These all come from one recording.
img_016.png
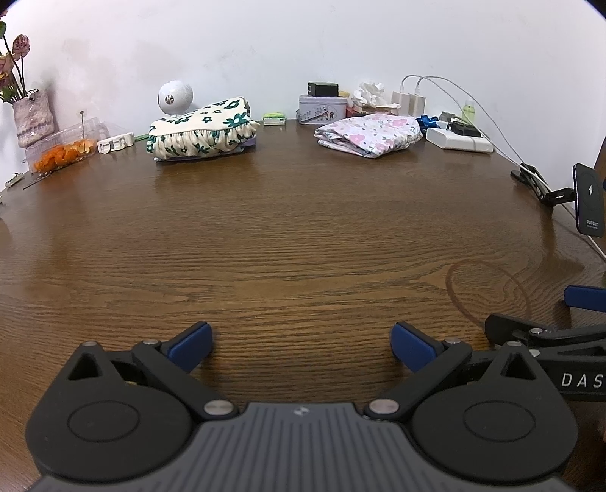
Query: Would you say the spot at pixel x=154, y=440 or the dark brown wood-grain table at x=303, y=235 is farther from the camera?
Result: The dark brown wood-grain table at x=303, y=235
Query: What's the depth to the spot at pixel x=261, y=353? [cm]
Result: 14.9 cm
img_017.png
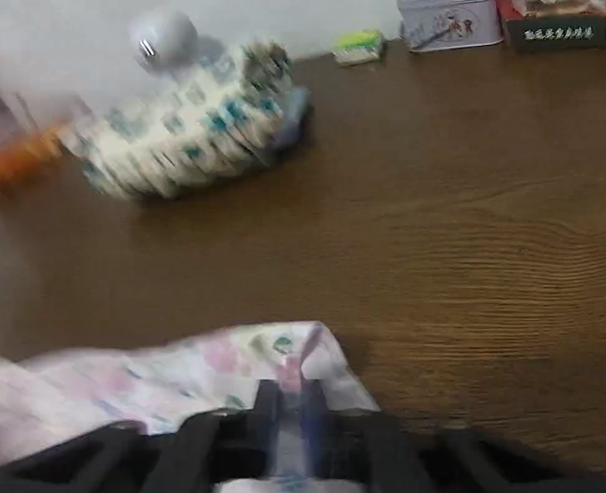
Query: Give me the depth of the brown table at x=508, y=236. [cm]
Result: 22.3 cm
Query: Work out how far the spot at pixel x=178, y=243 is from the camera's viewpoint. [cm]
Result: 32.0 cm
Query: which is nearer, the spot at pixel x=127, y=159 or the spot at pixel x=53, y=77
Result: The spot at pixel x=127, y=159
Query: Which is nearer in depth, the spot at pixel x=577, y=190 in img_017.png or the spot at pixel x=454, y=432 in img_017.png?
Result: The spot at pixel x=454, y=432 in img_017.png
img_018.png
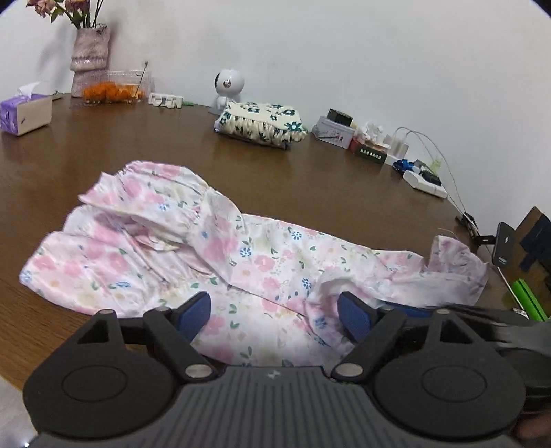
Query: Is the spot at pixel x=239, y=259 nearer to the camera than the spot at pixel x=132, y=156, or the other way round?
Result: The spot at pixel x=239, y=259
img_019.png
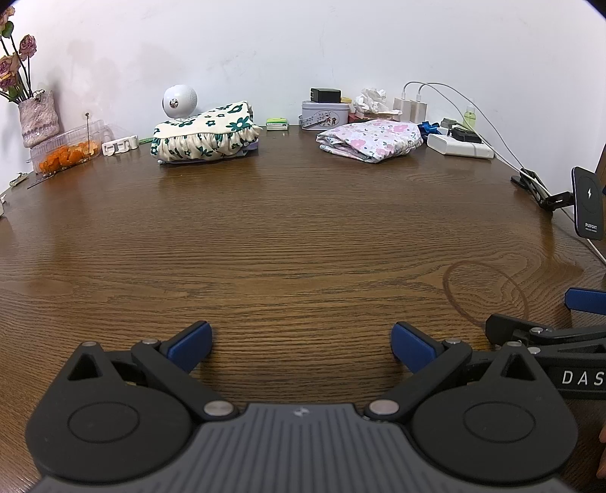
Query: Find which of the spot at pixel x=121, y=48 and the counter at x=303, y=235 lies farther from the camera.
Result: The spot at pixel x=121, y=48
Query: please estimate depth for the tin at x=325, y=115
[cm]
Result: 57.4 cm
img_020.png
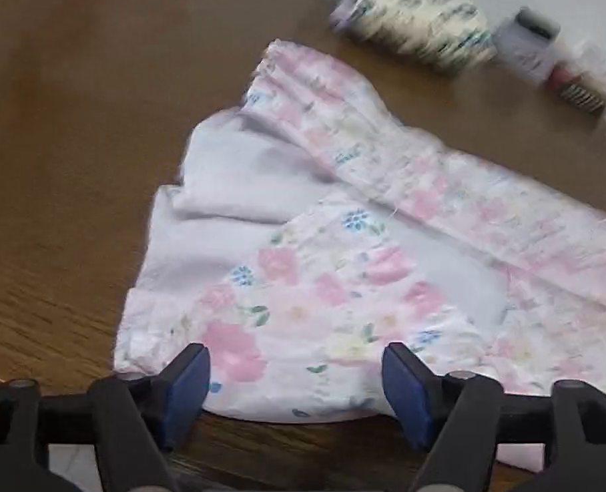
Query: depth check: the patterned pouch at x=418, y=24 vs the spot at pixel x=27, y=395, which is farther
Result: The patterned pouch at x=418, y=24
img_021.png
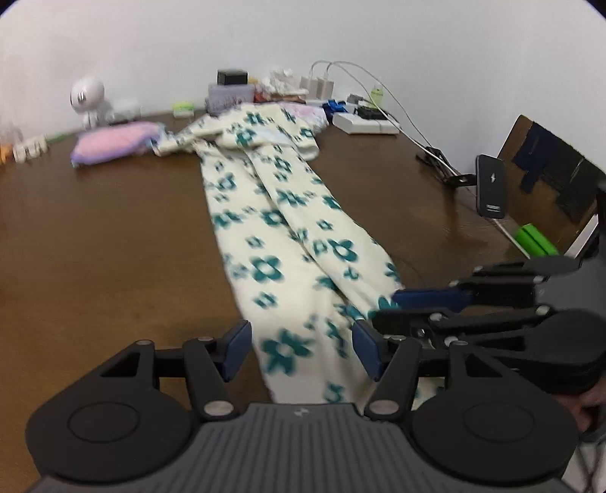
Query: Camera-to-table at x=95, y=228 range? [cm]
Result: 25.5 cm
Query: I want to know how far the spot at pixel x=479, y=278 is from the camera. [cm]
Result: 16.0 cm
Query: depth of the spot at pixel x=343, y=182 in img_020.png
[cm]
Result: 28.9 cm
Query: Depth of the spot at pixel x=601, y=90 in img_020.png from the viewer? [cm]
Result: 70.1 cm
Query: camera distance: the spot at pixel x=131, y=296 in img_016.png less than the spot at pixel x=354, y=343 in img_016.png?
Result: No
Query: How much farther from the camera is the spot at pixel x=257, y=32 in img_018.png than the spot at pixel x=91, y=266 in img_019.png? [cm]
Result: 38.3 cm
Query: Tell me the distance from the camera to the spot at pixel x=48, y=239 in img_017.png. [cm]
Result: 41.7 cm
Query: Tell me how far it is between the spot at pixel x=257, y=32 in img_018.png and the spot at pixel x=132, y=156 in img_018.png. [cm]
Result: 56.2 cm
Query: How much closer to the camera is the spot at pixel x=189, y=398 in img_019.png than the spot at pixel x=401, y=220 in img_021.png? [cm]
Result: 27.4 cm
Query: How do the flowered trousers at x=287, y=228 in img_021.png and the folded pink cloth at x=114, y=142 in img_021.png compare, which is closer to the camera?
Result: The flowered trousers
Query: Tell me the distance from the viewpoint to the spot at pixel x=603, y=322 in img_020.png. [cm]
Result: 29.1 cm
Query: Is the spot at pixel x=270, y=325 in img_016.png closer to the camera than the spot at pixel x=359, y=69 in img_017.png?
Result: Yes
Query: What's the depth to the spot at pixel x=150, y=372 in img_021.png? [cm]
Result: 6.9 cm
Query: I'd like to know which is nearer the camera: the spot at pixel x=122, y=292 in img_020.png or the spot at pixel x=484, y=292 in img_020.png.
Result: The spot at pixel x=122, y=292 in img_020.png
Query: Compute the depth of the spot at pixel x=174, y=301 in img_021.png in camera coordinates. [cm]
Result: 21.0 cm
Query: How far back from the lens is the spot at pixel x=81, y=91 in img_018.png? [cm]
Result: 52.4 cm
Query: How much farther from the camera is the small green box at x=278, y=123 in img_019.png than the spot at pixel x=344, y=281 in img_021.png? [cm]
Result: 37.7 cm
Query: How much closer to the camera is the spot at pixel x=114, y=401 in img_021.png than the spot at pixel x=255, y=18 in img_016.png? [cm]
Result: 42.6 cm
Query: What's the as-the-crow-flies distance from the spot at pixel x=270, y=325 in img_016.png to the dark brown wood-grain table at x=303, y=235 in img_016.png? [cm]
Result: 9.6 cm
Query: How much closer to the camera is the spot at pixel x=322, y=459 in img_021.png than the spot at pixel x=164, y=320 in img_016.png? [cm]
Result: 12.1 cm
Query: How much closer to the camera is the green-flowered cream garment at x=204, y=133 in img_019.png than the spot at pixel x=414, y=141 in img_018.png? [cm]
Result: 39.0 cm
